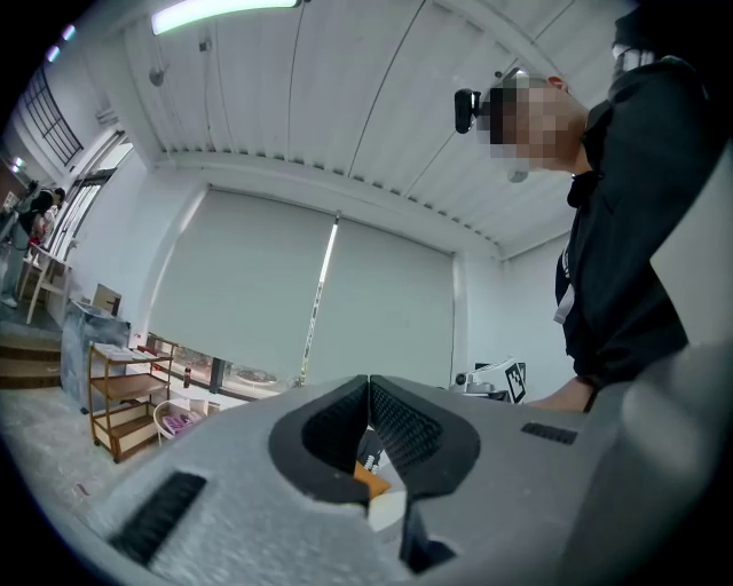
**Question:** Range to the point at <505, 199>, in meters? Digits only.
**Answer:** 1.57

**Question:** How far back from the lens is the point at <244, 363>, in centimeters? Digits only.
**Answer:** 131

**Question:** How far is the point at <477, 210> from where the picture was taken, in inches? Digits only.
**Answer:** 73

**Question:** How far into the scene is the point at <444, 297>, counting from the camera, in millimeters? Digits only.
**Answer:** 2169

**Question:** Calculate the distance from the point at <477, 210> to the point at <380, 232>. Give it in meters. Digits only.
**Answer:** 1.28

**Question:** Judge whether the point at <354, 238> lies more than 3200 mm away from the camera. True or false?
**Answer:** false

